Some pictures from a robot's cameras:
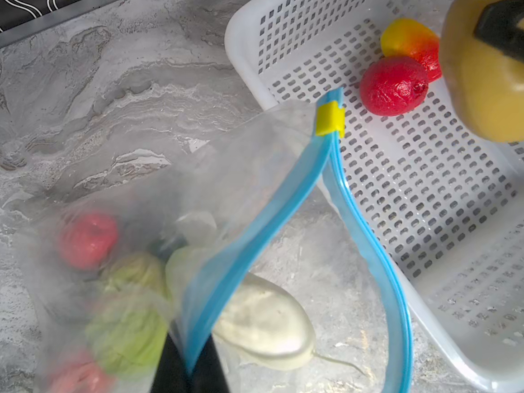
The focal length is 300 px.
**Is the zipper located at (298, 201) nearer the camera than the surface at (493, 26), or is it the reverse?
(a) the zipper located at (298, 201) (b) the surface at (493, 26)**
a

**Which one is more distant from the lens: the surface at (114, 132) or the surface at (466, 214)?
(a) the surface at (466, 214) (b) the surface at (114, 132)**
a

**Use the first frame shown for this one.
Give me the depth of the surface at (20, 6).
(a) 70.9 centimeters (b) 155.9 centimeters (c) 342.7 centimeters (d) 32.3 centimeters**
d

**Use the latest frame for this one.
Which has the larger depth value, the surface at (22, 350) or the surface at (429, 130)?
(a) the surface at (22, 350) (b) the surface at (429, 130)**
b

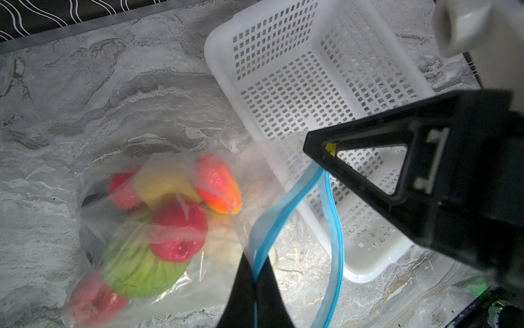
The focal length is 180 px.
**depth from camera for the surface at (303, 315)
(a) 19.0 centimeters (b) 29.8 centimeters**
b

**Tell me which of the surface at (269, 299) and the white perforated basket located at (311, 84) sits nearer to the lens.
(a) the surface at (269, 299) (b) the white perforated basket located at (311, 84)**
a

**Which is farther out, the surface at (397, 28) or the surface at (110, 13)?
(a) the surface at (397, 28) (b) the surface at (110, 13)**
a

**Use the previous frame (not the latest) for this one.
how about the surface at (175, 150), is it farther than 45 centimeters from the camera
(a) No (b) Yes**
a

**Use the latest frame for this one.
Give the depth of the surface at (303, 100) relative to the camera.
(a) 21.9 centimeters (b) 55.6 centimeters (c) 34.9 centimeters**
c

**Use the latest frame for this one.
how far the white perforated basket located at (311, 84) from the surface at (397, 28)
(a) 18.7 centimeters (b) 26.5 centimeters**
b

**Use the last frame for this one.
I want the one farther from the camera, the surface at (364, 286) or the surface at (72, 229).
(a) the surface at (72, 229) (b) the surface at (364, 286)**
b

